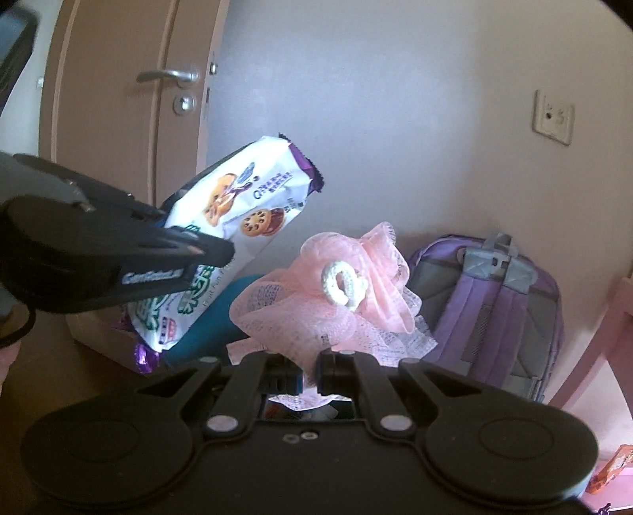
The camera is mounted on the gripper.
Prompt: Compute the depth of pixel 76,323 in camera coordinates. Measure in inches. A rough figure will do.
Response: ~36 in.

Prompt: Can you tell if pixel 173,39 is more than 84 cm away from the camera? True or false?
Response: False.

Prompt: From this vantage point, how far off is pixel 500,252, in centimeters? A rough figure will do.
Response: ~40 cm.

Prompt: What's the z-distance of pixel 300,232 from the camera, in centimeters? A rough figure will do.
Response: ~62 cm.

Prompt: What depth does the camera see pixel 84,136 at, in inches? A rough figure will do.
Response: ~23 in.

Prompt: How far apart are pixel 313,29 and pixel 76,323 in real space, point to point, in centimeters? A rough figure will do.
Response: ~131 cm.

